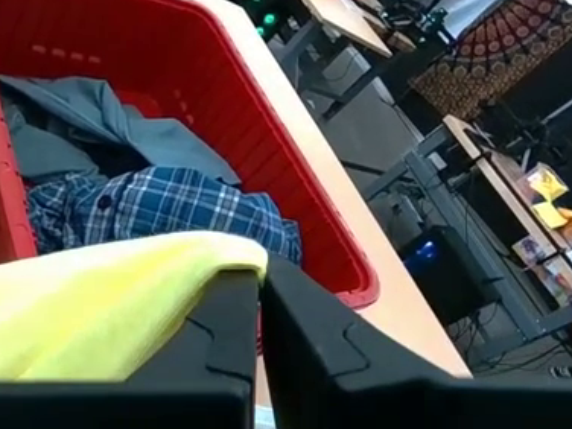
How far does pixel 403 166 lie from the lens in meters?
3.578

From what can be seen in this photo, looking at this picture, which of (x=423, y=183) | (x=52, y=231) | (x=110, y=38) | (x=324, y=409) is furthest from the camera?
(x=423, y=183)

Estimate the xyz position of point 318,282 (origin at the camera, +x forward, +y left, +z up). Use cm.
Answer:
(69.0, -4.1, -9.1)

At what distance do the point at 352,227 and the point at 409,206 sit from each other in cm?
261.7

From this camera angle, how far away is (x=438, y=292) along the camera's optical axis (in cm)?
308.4

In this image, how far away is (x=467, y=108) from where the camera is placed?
4428mm

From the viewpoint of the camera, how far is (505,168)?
316.9 centimetres

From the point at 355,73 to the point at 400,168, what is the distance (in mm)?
876

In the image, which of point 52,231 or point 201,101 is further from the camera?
point 201,101

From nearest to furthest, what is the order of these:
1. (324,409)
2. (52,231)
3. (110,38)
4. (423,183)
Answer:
1. (324,409)
2. (52,231)
3. (110,38)
4. (423,183)

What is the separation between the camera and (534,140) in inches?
131.53

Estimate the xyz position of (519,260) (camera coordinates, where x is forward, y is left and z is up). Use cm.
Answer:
(314.8, -134.3, -26.8)

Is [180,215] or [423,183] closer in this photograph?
[180,215]

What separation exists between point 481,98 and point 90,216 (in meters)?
4.356

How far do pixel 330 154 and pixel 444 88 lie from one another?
357.7 centimetres

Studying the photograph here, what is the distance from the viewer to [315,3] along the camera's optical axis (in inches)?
104.55

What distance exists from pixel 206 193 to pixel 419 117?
169.13 inches

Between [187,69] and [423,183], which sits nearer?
[187,69]

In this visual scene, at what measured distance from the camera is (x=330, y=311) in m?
0.079

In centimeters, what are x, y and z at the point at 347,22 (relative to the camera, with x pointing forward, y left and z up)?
(285.9, -33.9, 109.5)

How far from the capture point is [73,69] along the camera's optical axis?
763 millimetres

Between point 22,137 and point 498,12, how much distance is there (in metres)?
4.500

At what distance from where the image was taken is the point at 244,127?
2.538 feet
